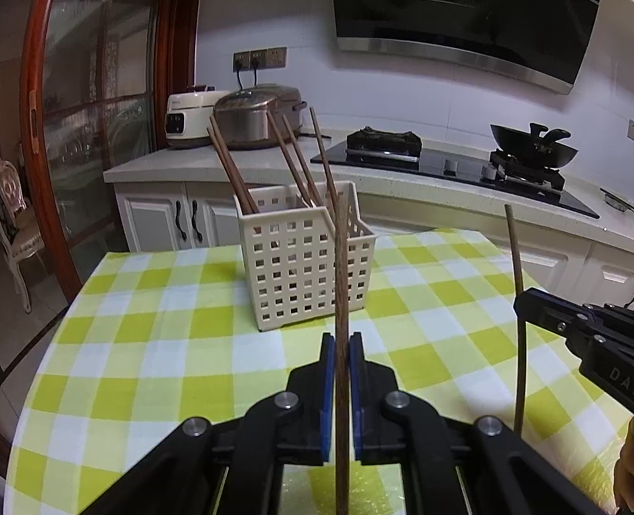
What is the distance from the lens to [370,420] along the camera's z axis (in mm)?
70

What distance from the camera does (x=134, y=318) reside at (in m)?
0.351

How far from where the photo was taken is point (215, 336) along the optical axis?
334 millimetres

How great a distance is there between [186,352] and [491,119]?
1.220m

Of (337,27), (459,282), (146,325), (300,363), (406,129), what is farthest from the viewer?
(406,129)

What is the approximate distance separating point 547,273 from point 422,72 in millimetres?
845

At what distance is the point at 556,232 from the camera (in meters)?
0.531

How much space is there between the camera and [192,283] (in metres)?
0.425

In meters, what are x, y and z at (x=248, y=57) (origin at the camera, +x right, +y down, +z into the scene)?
(-0.319, -0.881, 1.074)

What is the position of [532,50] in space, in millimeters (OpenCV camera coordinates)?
(714, -737, 626)

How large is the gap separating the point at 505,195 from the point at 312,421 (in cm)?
67.2

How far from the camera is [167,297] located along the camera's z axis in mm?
392

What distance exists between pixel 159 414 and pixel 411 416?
0.270 metres

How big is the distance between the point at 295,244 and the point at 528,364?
31.4 centimetres

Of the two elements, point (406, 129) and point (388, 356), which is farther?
point (406, 129)

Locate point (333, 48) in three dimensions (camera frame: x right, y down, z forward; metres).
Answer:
(0.045, -0.839, 0.974)

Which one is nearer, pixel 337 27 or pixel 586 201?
pixel 586 201

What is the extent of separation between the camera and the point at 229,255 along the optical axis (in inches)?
19.63

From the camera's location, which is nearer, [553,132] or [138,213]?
[553,132]

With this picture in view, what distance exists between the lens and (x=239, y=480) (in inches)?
1.85

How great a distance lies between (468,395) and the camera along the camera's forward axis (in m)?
0.253

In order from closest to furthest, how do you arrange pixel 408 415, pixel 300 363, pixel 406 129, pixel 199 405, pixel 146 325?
pixel 408 415 → pixel 199 405 → pixel 300 363 → pixel 146 325 → pixel 406 129

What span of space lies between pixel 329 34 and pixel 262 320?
1151mm
